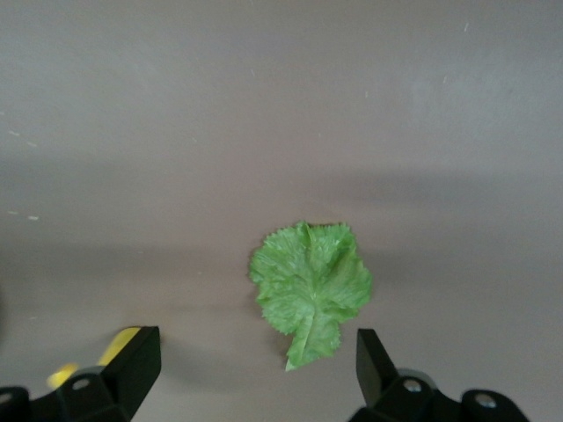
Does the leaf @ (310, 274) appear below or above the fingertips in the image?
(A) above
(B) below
(A) above

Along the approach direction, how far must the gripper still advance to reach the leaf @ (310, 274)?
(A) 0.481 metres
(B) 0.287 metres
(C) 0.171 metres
(C) 0.171 metres

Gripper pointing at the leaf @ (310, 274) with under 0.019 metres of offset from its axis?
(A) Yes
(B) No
(B) No

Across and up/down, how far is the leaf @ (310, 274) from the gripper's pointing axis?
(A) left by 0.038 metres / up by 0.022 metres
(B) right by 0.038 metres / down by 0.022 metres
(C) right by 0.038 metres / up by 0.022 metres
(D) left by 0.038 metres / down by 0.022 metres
(B) right by 0.038 metres / down by 0.022 metres

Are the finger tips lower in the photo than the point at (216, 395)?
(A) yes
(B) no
(B) no

